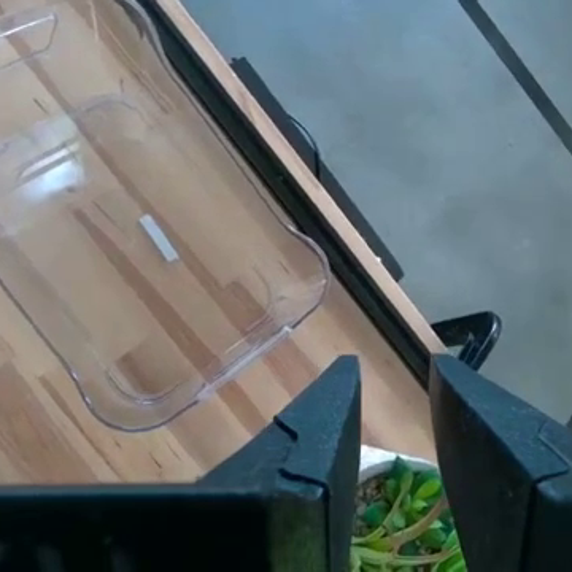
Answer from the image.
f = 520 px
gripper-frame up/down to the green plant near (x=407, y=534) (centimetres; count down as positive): +17
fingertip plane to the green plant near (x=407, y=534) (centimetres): 12
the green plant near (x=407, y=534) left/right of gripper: right
